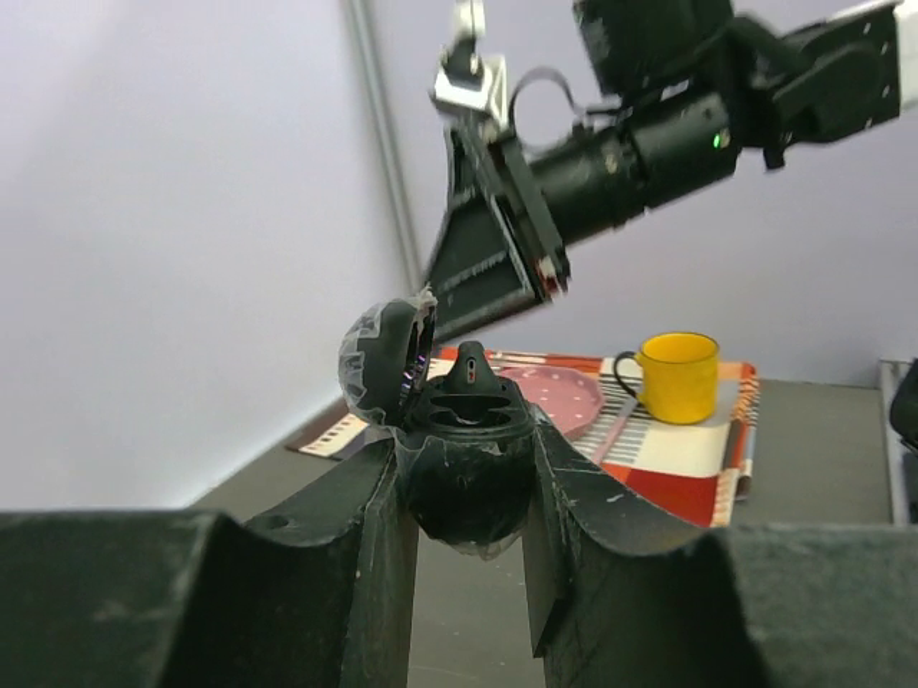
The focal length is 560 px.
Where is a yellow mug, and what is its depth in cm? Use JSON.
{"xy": [677, 361], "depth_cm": 63.8}
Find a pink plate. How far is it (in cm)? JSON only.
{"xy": [568, 394], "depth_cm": 76.3}
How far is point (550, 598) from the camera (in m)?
0.08
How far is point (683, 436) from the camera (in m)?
0.65
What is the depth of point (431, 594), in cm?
50.2
